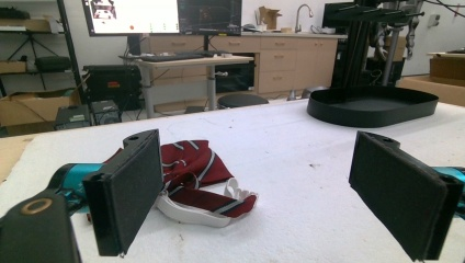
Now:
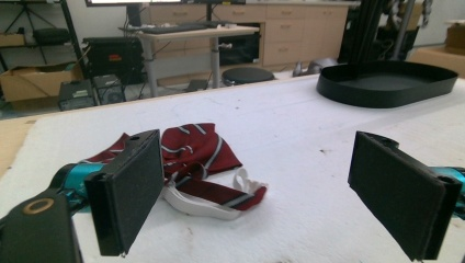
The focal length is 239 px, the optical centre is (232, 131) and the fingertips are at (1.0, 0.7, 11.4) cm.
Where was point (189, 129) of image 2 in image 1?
[183, 145]
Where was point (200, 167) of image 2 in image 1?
[193, 176]
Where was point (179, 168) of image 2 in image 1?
[172, 177]
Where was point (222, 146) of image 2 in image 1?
[214, 160]
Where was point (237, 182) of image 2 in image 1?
[228, 191]
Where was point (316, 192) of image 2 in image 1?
[305, 202]
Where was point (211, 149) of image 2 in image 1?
[204, 162]
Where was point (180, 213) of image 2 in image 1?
[172, 221]
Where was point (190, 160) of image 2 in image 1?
[183, 171]
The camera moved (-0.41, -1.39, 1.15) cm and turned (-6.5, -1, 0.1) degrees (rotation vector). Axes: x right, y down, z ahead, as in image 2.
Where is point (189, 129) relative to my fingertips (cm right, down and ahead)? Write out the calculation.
Match in image 1: (183, 145)
Lens distortion: small
Without the rotation = (183, 145) rotated by (6.5, 1, -0.1) degrees = (187, 118)
Disparity in y = 118 - 129 = -11 px
Pixels from centre = 118 - 131 = -13 px
Depth = (focal length * move down - pixels from centre * move ahead) / disparity = (239 * (-1.39) - (-13) * 1.15) / (-11) = (-332.21 - (-14.95)) / (-11) = -317.26 / (-11) = 28.8 cm
Right of the camera = (x - centre x) * depth / focal length = (189 - 232) * 28.8 / 239 = -5.2 cm
Down from the camera = (y - centre y) * depth / focal length = (129 - 131) * 28.8 / 239 = -0.2 cm
From the fingertips = (right, down, depth) - fingertips = (-5.2, -0.2, 28.8) - (1.0, 0.7, 11.4) = (-6.2, -0.9, 17.4) cm
Between the fingers? no
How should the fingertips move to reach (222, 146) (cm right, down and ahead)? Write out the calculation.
Match in image 1: (214, 160)
Lens distortion: small
Without the rotation = (214, 160) rotated by (6.5, 1, -0.1) degrees = (218, 133)
Disparity in y = 133 - 146 = -13 px
Pixels from centre = 133 - 131 = 2 px
Depth = (focal length * move down - pixels from centre * move ahead) / disparity = (239 * (-1.39) - 2 * 1.15) / (-13) = (-332.21 - 2.3) / (-13) = -334.51 / (-13) = 25.7 cm
Right of the camera = (x - centre x) * depth / focal length = (222 - 232) * 25.7 / 239 = -1.1 cm
Down from the camera = (y - centre y) * depth / focal length = (146 - 131) * 25.7 / 239 = 1.6 cm
From the fingertips = (right, down, depth) - fingertips = (-1.1, 1.6, 25.7) - (1.0, 0.7, 11.4) = (-2.1, 0.9, 14.3) cm
Between the fingers? no
